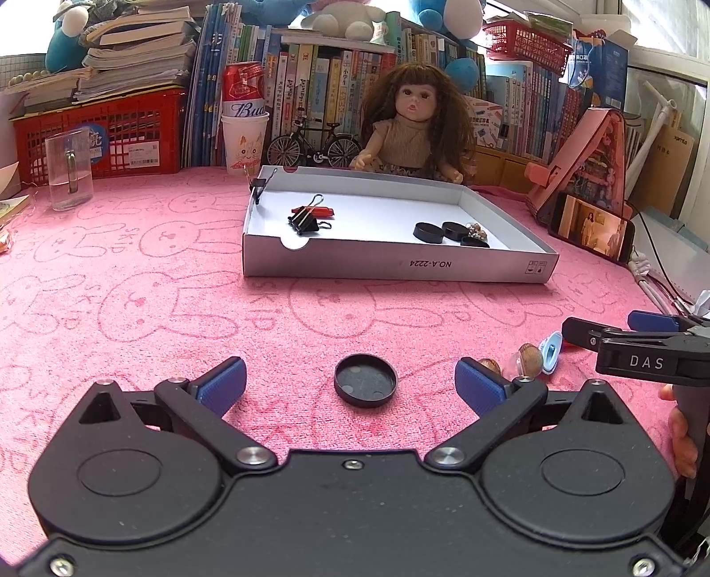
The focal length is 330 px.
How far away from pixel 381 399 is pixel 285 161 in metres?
0.486

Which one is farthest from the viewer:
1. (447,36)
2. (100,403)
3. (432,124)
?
(447,36)

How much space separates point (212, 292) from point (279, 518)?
0.200m

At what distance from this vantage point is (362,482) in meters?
0.053

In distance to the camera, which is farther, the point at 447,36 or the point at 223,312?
the point at 447,36

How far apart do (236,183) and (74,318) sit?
32.8 cm

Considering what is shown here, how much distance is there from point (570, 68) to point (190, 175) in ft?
3.105

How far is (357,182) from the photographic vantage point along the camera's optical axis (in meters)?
0.446

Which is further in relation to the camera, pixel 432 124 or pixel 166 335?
pixel 432 124

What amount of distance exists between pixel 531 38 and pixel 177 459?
34.20 inches

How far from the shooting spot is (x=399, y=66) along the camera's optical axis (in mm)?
448

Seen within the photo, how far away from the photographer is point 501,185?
2.114 ft

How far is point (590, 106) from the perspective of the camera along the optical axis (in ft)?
1.936

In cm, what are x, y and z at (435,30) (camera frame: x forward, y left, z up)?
(51.7, -16.7, 50.7)

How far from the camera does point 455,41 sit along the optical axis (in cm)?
53.8

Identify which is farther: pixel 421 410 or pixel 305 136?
pixel 305 136

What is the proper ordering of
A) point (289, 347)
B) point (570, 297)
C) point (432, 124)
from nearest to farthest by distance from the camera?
point (289, 347) → point (570, 297) → point (432, 124)

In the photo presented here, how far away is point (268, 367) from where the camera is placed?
0.172 meters

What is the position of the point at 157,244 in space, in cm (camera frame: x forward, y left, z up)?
(26.8, 18.1, 3.3)

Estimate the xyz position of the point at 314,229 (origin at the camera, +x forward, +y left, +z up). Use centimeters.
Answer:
(31.7, 3.7, 4.9)

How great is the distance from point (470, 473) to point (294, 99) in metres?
0.603

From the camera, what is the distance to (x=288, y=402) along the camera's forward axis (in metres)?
0.155

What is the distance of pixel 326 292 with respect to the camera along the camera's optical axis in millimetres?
242
